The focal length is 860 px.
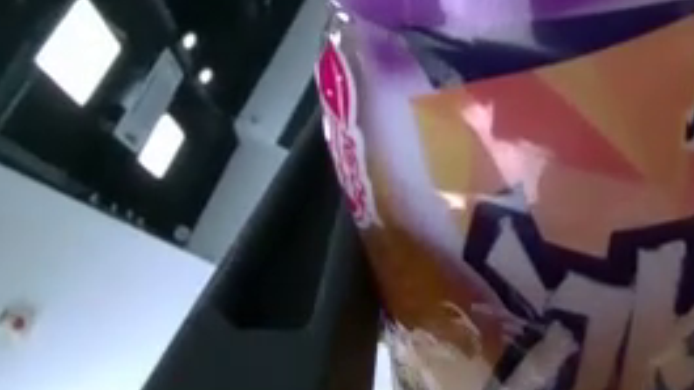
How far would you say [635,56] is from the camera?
5.9cm

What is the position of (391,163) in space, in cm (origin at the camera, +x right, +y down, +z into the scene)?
(0.4, -0.3, 7.5)

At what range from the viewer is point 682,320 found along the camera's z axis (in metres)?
0.07

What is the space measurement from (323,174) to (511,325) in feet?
0.11

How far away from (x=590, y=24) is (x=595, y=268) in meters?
0.02

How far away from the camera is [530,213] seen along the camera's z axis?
0.07 metres

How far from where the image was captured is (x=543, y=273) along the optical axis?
72 millimetres

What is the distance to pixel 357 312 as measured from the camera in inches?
3.59

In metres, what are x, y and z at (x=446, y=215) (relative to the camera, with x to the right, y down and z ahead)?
(0.008, 0.002, 0.074)

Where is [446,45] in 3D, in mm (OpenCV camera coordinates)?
(7, -11, 65)

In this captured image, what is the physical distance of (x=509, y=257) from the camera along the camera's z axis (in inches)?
2.87

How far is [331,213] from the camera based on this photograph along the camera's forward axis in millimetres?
97

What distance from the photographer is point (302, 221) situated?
0.10m

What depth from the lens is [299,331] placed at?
85mm
